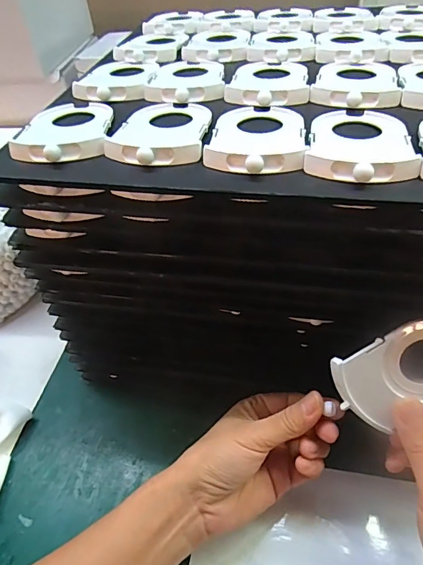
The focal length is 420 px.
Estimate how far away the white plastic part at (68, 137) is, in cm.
28.2
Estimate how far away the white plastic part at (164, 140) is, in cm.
27.4
